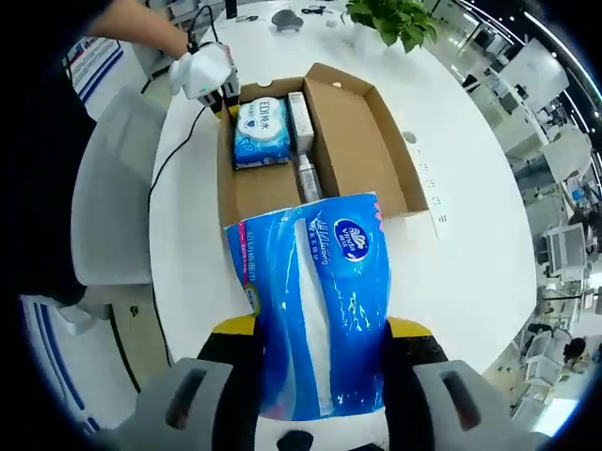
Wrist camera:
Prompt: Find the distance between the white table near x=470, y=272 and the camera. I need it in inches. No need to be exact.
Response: 14 inches

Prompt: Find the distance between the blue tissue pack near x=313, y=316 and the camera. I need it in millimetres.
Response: 85 millimetres

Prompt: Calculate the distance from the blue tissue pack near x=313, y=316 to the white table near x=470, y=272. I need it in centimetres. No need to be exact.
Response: 46 centimetres

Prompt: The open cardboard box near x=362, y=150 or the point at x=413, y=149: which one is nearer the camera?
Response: the open cardboard box near x=362, y=150

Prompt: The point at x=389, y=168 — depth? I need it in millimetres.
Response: 324 millimetres

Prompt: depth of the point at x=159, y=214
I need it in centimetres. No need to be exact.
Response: 29 centimetres

